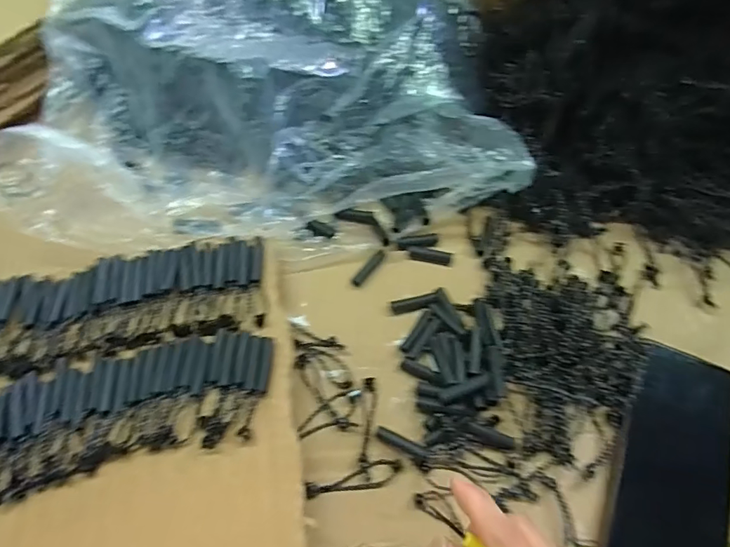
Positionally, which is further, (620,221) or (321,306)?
(620,221)

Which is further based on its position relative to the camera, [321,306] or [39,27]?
[39,27]

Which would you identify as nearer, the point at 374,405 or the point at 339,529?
the point at 339,529

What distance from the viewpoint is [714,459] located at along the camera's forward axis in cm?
33.1

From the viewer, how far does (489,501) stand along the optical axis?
23.8 centimetres

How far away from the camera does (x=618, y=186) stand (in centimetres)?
39.9

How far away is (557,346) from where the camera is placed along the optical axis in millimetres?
346

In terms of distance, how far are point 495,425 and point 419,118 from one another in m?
0.250

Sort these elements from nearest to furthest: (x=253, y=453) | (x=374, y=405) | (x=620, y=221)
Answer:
(x=253, y=453), (x=374, y=405), (x=620, y=221)

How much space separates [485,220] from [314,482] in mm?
249

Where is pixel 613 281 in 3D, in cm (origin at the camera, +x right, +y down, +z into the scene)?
(20.1, 0.7, 38.9)

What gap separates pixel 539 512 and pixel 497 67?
351 millimetres

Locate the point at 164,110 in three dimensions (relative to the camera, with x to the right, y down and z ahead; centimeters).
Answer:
(-16.5, -13.4, 39.6)

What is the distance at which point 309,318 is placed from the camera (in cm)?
37.7

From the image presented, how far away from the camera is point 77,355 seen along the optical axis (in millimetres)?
347

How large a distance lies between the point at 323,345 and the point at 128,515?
16.2 centimetres

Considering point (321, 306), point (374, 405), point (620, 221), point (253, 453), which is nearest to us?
point (253, 453)

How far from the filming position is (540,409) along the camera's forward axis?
34.1cm

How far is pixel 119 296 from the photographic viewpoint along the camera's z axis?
35.8cm

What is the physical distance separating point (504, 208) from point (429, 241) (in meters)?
0.073

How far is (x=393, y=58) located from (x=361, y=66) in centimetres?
3.1

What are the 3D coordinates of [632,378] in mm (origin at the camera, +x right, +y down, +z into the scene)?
(191, 75, 343)

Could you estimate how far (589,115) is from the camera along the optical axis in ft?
1.346
